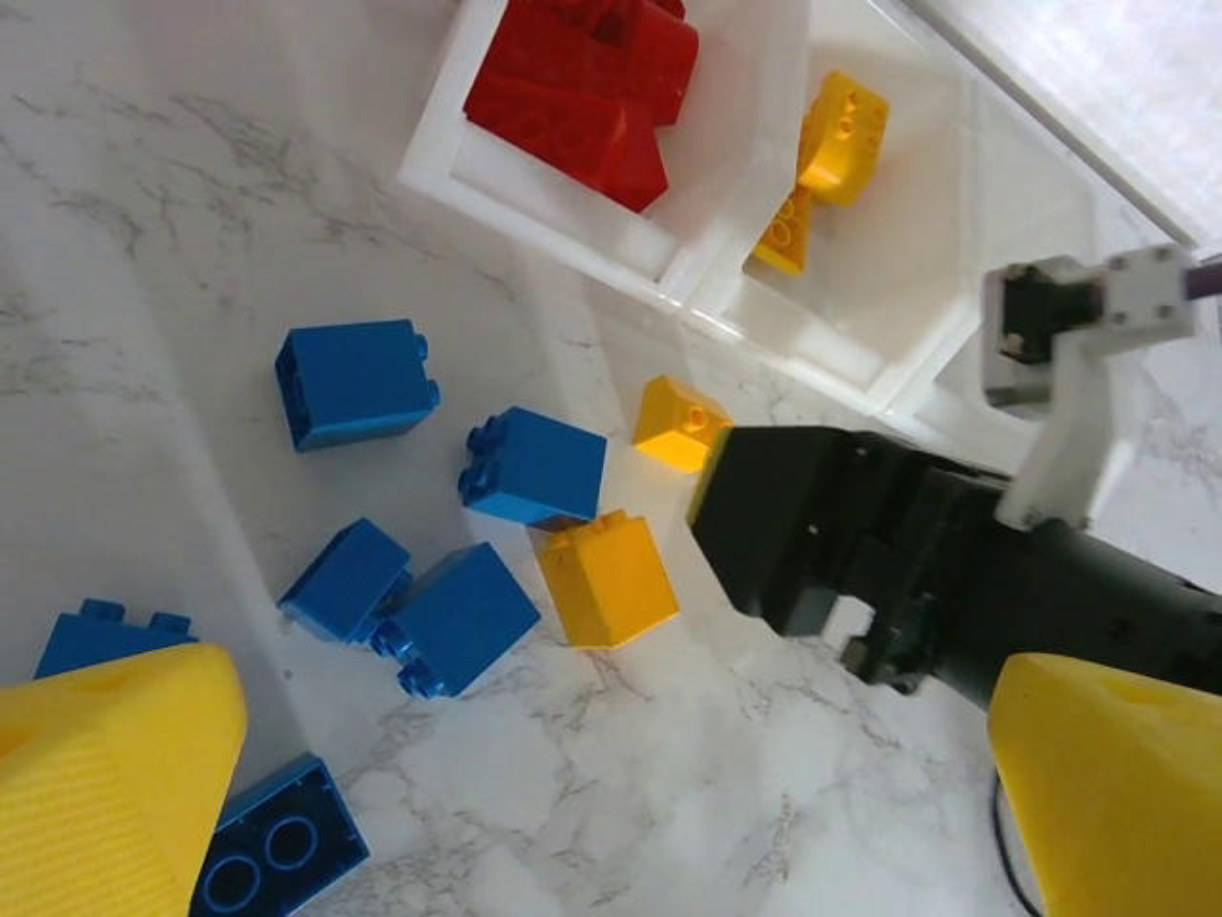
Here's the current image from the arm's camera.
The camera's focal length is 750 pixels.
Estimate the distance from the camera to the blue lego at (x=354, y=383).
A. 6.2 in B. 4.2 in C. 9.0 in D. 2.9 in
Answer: C
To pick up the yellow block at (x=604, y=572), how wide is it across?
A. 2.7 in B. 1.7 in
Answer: B
